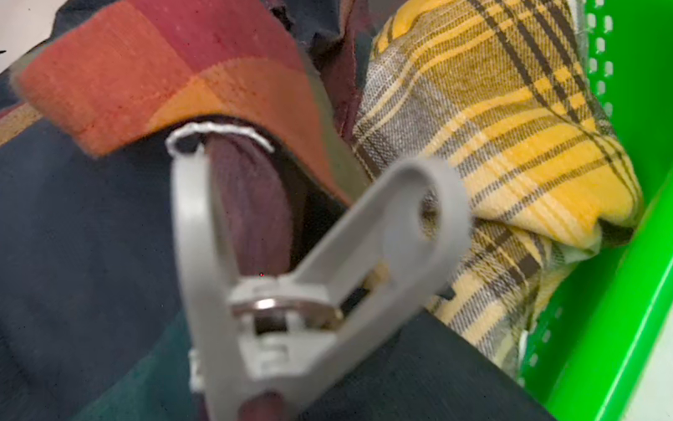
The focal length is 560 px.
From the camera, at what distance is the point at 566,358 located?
191 mm

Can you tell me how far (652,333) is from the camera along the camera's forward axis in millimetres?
177

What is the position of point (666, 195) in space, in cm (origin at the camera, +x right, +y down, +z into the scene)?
(10.1, -0.6, 19.0)

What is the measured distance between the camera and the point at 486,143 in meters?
0.216

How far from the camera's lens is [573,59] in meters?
0.238

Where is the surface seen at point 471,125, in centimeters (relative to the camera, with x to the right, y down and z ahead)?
(5.0, -3.1, 22.0)

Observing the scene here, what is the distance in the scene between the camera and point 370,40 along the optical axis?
0.832 ft

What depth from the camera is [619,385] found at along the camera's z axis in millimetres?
174

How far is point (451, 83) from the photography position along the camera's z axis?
0.230m

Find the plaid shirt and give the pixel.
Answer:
[25,347]

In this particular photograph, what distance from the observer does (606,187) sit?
0.216 m
